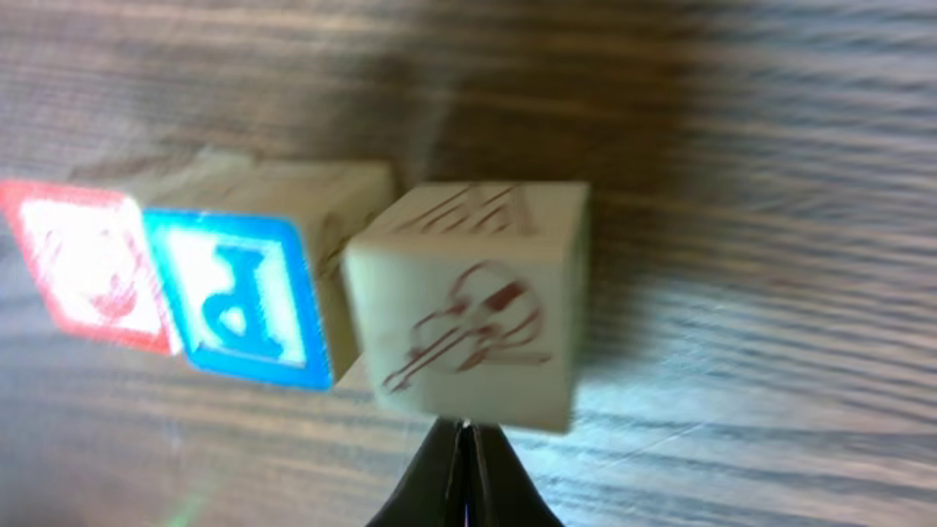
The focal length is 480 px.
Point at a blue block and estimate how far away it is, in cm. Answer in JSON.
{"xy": [229, 256], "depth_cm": 7.0}
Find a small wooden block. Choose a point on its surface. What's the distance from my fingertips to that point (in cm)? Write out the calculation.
Where the fingertips would meet: pixel (463, 435), depth ≈ 9.5 cm
Small wooden block: pixel (466, 261), depth ≈ 6.1 cm
Ahead = object depth − fingertip depth = 6.1 − 9.5 = -3.4 cm
Right of the fingertips ≈ 0.0 cm
Down from the fingertips ≈ -3.5 cm
Distance = √(ahead² + right² + down²) = √((-3.4)² + 0.0² + (-3.5)²) = 4.9 cm
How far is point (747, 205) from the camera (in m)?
0.074
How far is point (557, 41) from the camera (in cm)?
7.3
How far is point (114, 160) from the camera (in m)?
0.110
